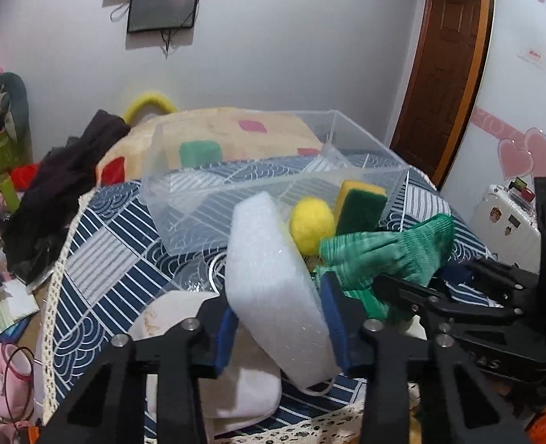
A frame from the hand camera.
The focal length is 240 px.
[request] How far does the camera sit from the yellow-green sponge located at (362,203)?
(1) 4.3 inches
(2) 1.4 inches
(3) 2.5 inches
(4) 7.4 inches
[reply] (4) 7.4 inches
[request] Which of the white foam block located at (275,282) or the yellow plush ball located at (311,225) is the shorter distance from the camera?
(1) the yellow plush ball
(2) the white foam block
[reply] (2) the white foam block
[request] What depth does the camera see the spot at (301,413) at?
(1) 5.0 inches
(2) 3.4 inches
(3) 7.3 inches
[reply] (1) 5.0 inches
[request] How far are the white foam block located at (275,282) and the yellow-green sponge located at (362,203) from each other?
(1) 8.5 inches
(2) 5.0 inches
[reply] (2) 5.0 inches
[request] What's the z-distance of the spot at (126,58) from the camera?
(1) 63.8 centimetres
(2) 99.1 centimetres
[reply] (2) 99.1 centimetres
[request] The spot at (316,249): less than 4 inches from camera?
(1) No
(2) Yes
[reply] (1) No
